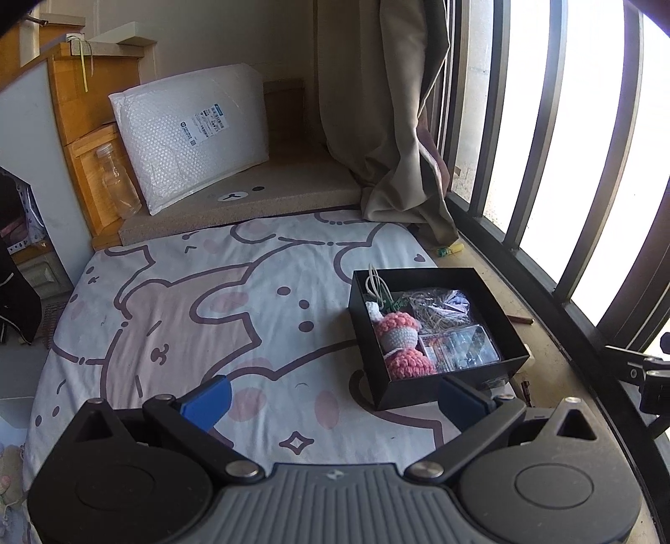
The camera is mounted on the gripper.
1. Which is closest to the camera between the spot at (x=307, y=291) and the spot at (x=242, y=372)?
The spot at (x=242, y=372)
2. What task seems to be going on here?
The gripper may be about to put things into a box or take them out, but it isn't holding anything yet.
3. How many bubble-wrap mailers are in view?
There is one bubble-wrap mailer.
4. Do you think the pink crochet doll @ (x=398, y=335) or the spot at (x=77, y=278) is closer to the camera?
The pink crochet doll @ (x=398, y=335)
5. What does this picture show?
A gripper reaches over a pale cloth printed with cartoon animals, where an open black box of small items sits near a barred window, with a white bubble-wrap mailer and a curtain behind.
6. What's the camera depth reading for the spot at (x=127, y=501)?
4cm
